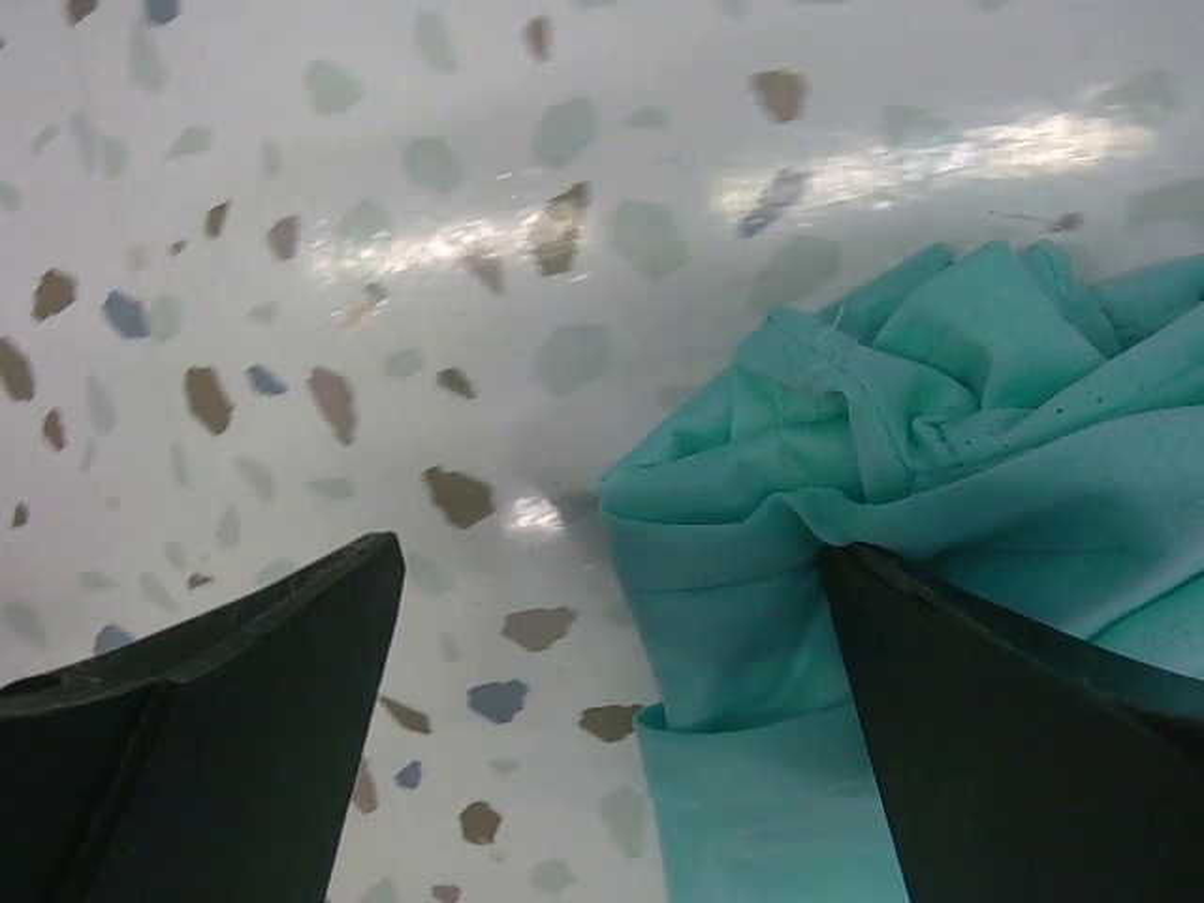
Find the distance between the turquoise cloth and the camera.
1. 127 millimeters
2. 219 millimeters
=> 1
